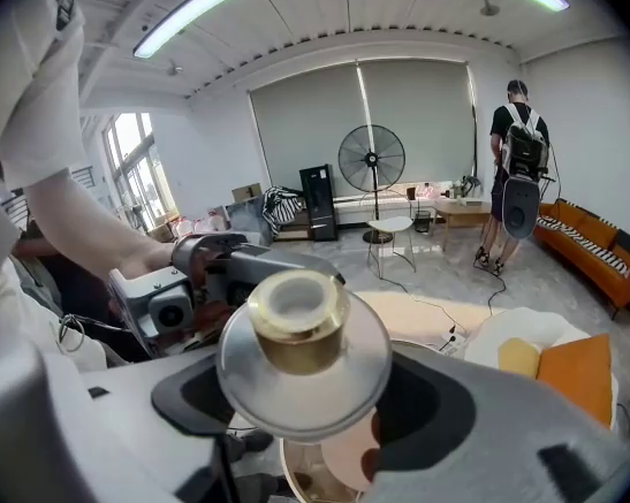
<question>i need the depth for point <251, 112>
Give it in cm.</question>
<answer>Around 244.5 centimetres</answer>
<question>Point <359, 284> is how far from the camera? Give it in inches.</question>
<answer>Around 65.2 inches</answer>
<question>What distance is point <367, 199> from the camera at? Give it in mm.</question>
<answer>Around 2901 millimetres</answer>
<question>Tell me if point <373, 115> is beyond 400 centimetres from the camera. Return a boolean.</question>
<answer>False</answer>
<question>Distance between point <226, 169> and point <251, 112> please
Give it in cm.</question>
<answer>Around 114.7 centimetres</answer>
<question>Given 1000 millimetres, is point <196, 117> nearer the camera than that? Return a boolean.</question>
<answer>False</answer>
